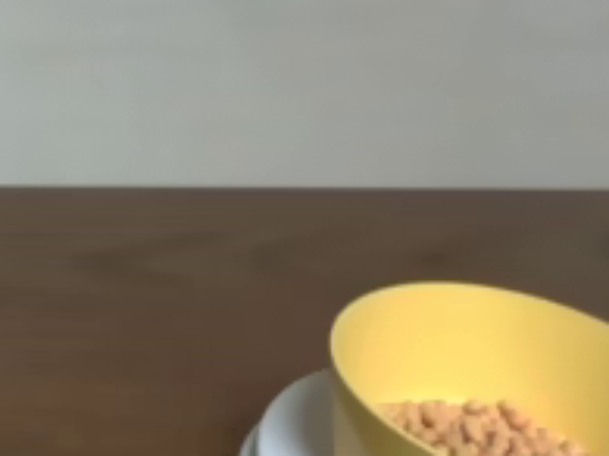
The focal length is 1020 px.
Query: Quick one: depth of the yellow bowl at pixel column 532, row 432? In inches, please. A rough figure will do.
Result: 15 in
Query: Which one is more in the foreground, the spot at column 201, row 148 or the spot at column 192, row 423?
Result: the spot at column 192, row 423
